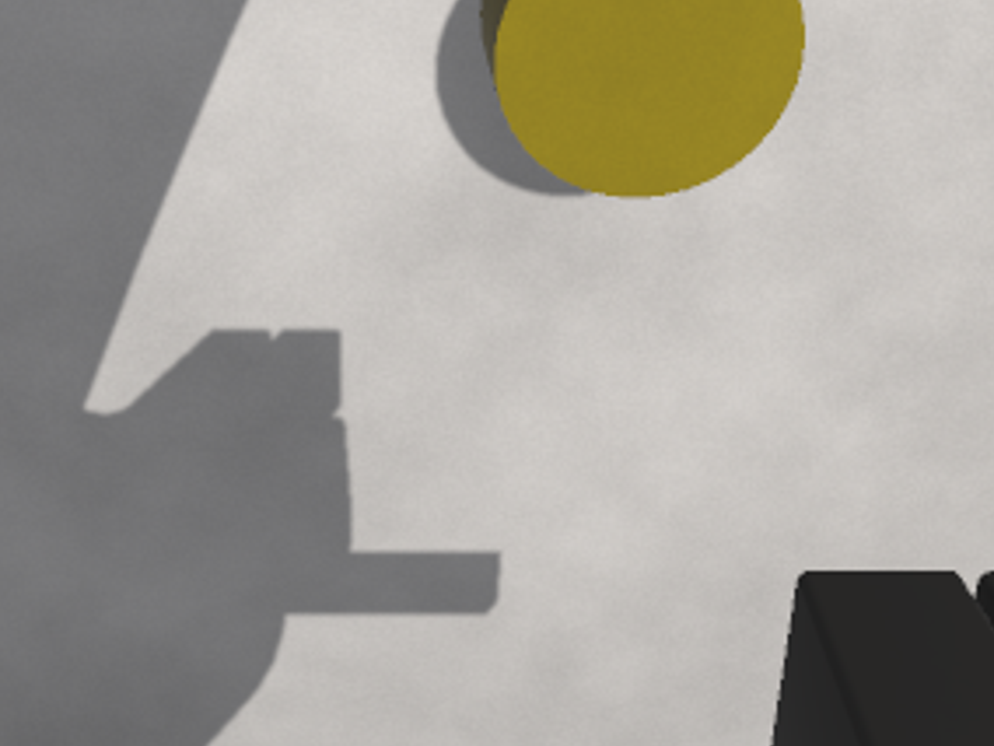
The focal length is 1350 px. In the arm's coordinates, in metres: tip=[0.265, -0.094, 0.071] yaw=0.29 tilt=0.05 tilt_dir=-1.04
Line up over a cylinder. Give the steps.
Cylinder: at (638, 33)
Where the gripper would land: (599, 39)
Error right in the image ≈ 0.005 m
Error up in the image ≈ 0.000 m
Image right, in the arm's axes = (cos(yaw), sin(yaw)) = (cos(0.29), sin(0.29)) = (0.958, 0.286)
Image up, in the arm's axes = (-sin(yaw), cos(yaw)) = (-0.286, 0.958)
Move = error right * image right + error up * image up = 0.005 * (0.958, 0.286) + 0.000 * (-0.286, 0.958) = (0.005, 0.001) m
Goal = tip + move = (0.265, -0.094) + (0.005, 0.001) = (0.270, -0.093) m
Distance to move = sqrt(0.005^2 + 0.001^2) = 0.005 m
Already lined up (within 0.02 m)? 0.005 < 0.02, so yes
